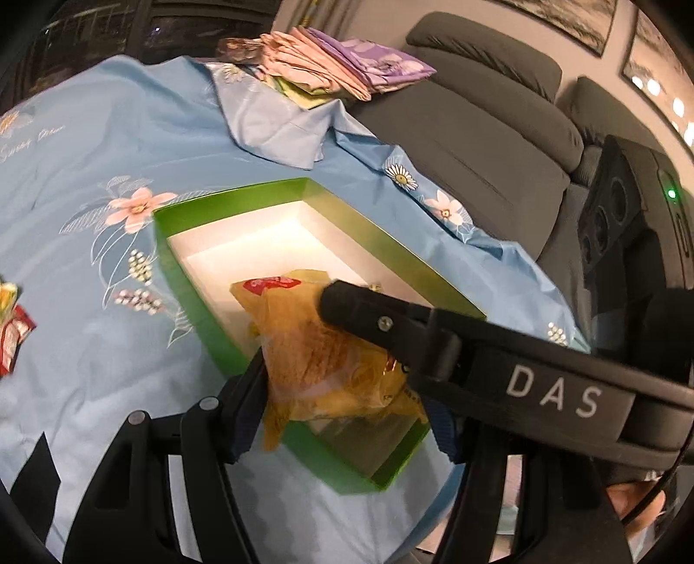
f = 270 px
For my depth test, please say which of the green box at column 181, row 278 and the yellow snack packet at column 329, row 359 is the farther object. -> Of the green box at column 181, row 278 and the yellow snack packet at column 329, row 359, the camera is farther from the green box.
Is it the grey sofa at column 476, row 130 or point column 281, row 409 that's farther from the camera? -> Between the grey sofa at column 476, row 130 and point column 281, row 409, the more distant from the lens is the grey sofa at column 476, row 130.
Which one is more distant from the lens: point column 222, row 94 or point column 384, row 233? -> Between point column 222, row 94 and point column 384, row 233, the more distant from the lens is point column 222, row 94.
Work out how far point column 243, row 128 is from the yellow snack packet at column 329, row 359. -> The Euclidean distance from point column 243, row 128 to the yellow snack packet at column 329, row 359 measures 54.4 centimetres.
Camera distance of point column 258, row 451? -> Point column 258, row 451 appears at a camera distance of 15.3 centimetres.
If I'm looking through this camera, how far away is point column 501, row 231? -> The distance between the lens and point column 501, row 231 is 51.8 centimetres.
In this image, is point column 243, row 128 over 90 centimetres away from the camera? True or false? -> false
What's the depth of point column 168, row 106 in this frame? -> Point column 168, row 106 is at a depth of 34.4 centimetres.
